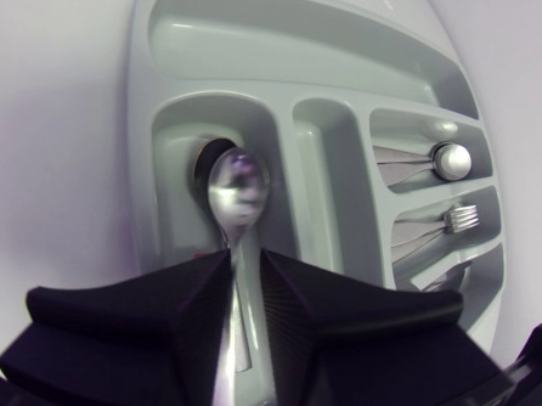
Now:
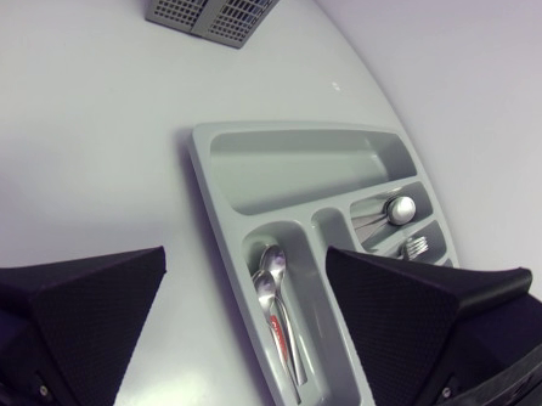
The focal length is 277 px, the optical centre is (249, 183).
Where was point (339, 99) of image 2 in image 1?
[391, 16]
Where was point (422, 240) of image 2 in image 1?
[472, 209]
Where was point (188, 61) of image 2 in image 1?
out of view
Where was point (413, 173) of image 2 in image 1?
[474, 115]
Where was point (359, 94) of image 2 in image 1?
[418, 23]
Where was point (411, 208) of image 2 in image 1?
[466, 162]
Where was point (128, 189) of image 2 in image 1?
[56, 52]
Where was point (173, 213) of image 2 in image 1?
[98, 80]
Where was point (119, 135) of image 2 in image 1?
[70, 1]
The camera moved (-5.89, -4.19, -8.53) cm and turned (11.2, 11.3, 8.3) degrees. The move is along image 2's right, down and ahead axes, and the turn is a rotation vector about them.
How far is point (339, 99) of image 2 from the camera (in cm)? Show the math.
Match in image 1: (391, 16)
Lens distortion: too large to triangulate
Depth: about 46.2 cm
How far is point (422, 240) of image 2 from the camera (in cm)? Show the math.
Match in image 1: (472, 209)
Lens distortion: too large to triangulate
Depth: about 36.2 cm
